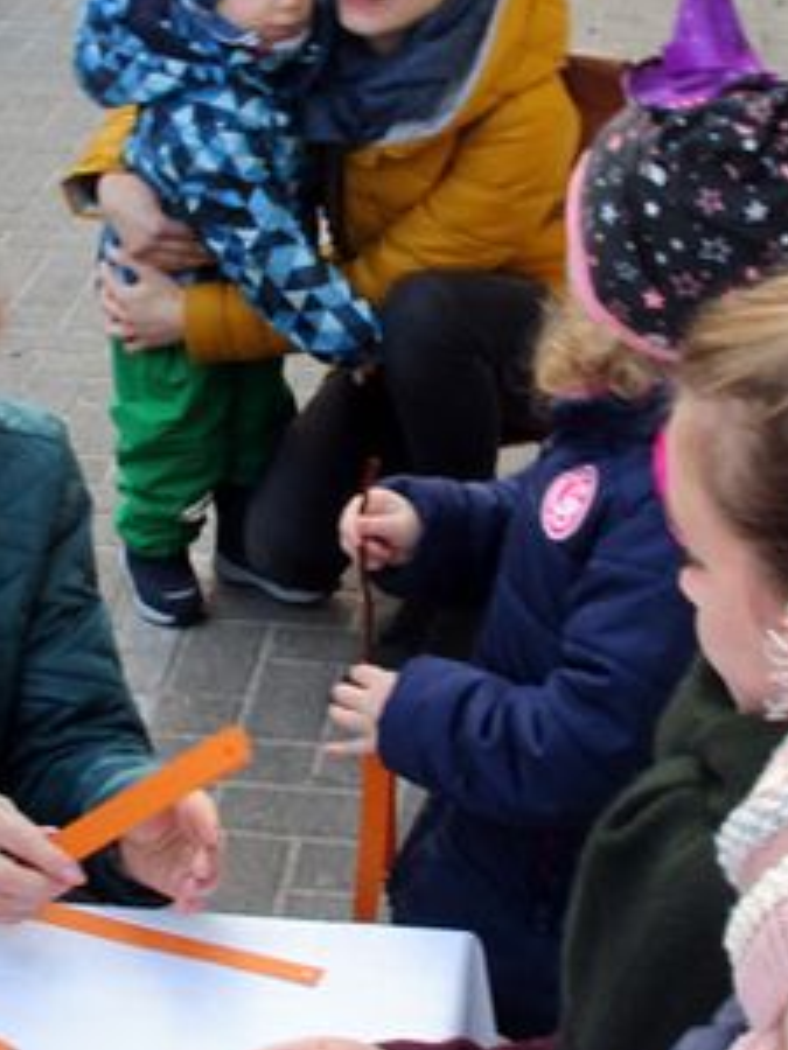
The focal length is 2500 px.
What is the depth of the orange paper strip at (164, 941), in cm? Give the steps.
Edge pixels: (45, 912), (321, 981)
Real size ≈ 24.4 cm
Apparent size = √((321 - 45)² + (981 - 912)²) = 284 px
Distance from the camera = focal length × real size / apparent size = 2500 × 24.4 / 284 = 214.8 cm
